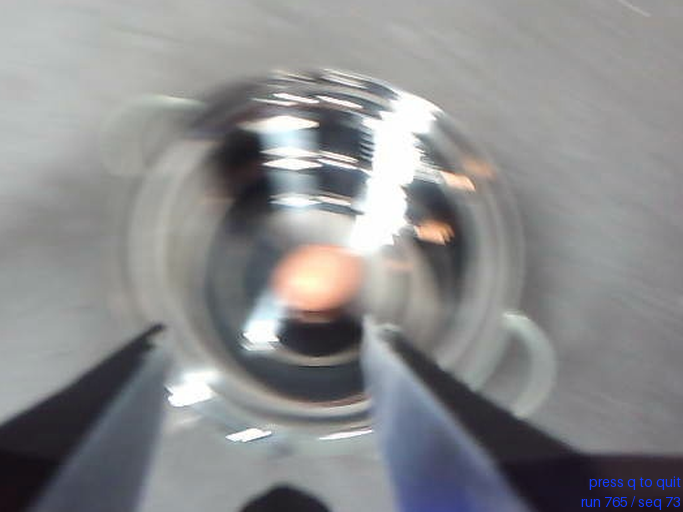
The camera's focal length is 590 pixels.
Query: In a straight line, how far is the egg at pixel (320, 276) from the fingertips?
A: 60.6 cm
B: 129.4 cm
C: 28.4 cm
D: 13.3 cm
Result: C
